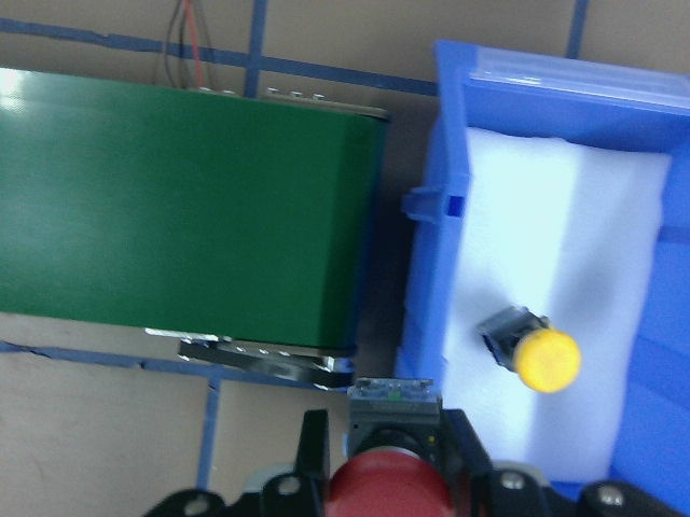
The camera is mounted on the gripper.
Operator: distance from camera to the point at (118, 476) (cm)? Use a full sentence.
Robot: The range from the camera to the point at (118, 476) is 40.5 centimetres.
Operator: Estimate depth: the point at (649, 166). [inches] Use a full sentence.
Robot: From the lens, the point at (649, 166) is about 14.2 inches away.
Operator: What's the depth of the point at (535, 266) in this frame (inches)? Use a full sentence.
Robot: In camera coordinates, the point at (535, 266) has a depth of 14.4 inches.
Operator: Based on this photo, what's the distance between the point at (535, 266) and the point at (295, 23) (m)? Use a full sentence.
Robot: A straight line from the point at (535, 266) to the point at (295, 23) would be 0.251 metres long.
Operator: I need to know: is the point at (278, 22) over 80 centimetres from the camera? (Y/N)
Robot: N
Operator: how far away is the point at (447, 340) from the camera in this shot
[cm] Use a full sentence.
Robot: From where the picture was taken, the point at (447, 340) is about 36.6 centimetres away.
